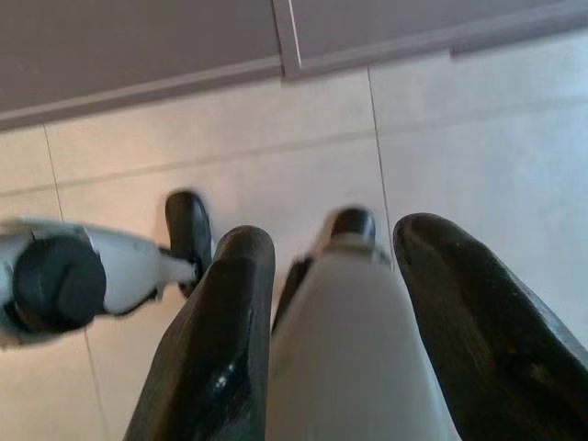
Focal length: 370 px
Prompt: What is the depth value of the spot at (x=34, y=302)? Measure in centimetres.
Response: 25.9

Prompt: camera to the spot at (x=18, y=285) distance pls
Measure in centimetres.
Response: 25.7

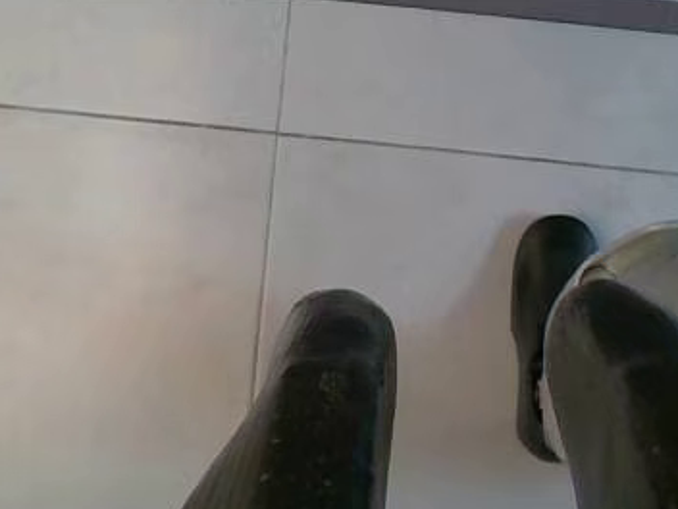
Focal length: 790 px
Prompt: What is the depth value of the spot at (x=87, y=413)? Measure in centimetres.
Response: 65.2

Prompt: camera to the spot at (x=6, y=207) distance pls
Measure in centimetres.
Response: 65.0

